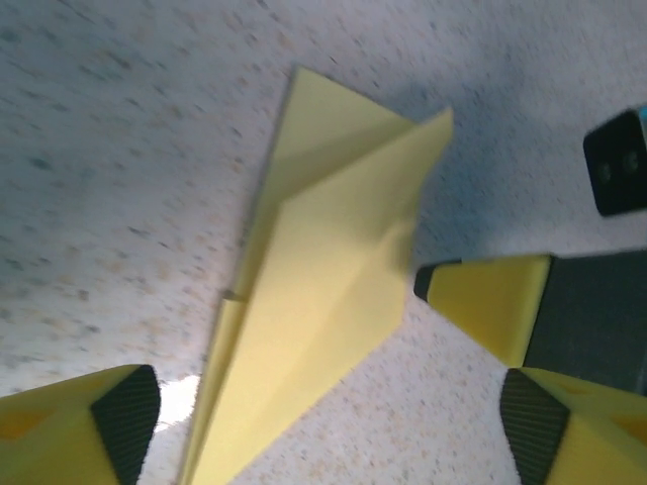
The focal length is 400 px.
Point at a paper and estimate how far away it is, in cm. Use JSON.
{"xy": [319, 288], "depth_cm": 17.7}
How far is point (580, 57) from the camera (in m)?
0.310
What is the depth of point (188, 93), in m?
0.139
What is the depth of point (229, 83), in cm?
14.7
